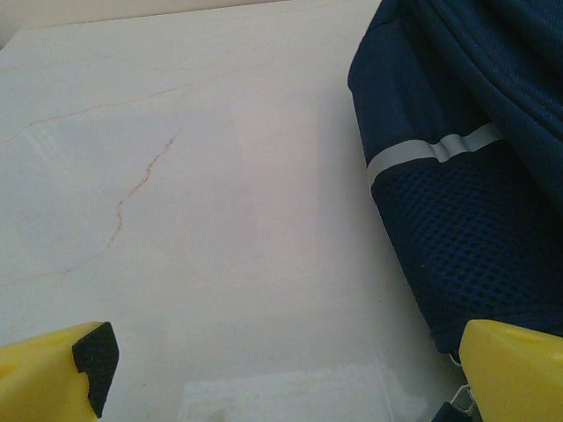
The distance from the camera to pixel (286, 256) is 18.1 centimetres.
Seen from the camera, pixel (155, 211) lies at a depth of 20.7 centimetres.
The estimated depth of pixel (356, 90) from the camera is 19.7 centimetres.
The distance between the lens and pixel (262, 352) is 15.2 centimetres.
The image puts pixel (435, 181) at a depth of 13.9 centimetres.
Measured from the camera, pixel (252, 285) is 17.3 centimetres away.
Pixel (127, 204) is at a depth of 21.2 centimetres.
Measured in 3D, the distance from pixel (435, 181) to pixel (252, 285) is 9.7 centimetres.
